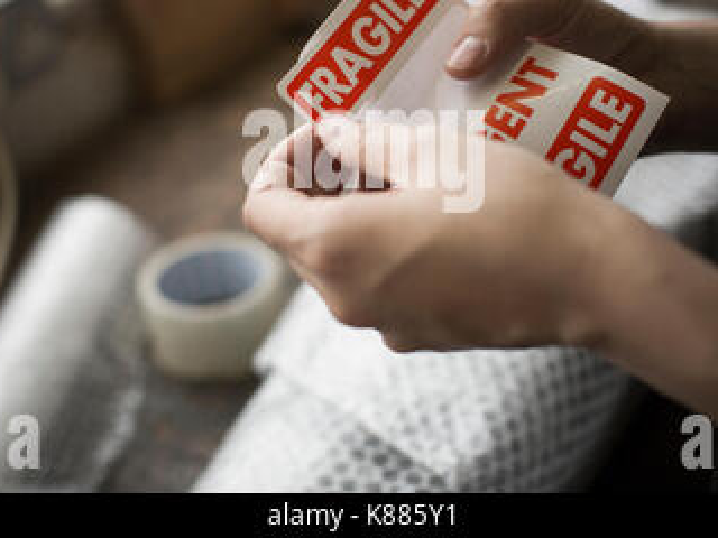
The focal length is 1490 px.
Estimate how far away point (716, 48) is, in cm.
82.6
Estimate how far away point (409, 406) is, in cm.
90.0
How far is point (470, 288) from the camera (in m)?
0.659
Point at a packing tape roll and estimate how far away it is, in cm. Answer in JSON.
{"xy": [209, 303], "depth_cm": 108.6}
